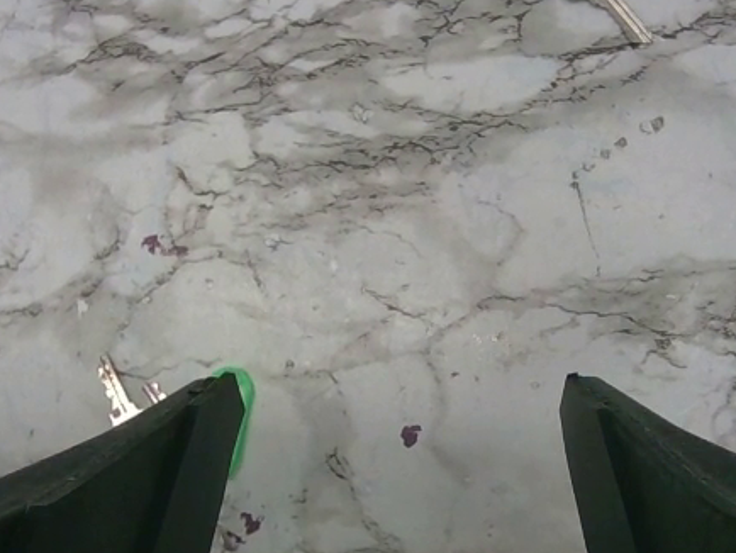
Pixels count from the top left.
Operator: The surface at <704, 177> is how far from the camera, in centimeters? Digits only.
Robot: 24.9
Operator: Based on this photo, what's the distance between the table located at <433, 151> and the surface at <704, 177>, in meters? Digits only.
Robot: 0.109
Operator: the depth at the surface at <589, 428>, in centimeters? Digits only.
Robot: 12.5
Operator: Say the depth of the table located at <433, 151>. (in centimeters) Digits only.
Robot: 28.5
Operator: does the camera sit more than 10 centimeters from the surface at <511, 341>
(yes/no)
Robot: Yes.
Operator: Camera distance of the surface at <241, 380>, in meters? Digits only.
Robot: 0.293
